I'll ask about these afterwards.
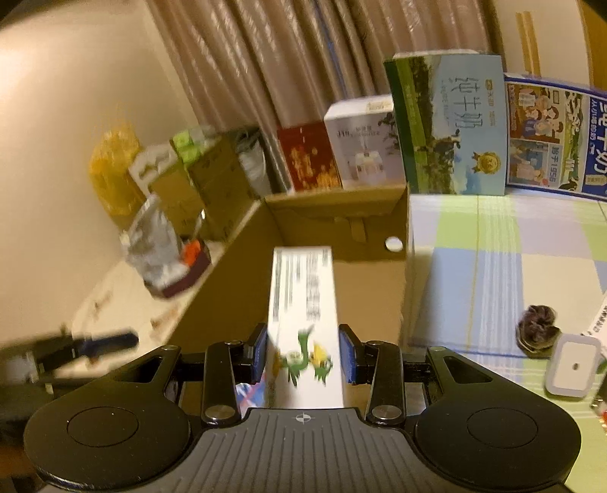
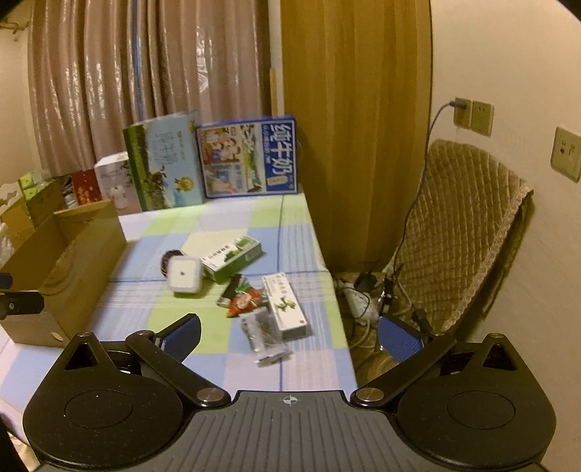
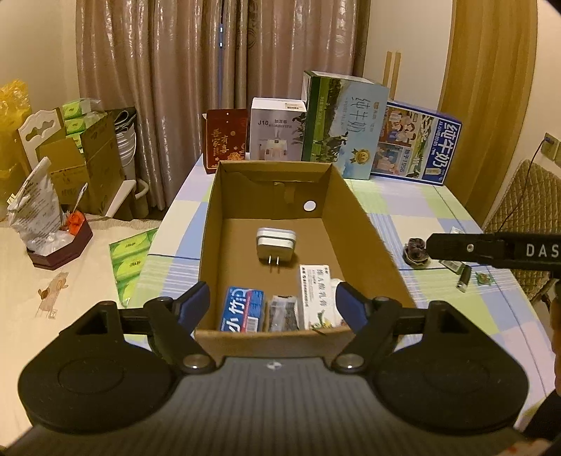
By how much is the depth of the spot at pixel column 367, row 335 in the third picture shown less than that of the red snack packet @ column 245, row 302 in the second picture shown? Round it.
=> 13 inches
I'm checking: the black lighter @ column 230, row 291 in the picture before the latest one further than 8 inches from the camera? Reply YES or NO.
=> YES
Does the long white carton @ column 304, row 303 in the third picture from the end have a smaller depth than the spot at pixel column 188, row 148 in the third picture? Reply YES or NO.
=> YES
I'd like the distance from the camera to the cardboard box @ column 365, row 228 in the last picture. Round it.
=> 14 inches
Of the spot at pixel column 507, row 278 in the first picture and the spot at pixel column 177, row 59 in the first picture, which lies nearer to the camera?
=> The spot at pixel column 507, row 278 in the first picture
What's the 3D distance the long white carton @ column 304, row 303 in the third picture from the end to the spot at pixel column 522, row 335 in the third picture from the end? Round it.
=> 11 inches
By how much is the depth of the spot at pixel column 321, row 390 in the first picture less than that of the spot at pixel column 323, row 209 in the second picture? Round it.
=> 33 inches
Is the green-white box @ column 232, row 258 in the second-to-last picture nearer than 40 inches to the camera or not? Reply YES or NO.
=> YES
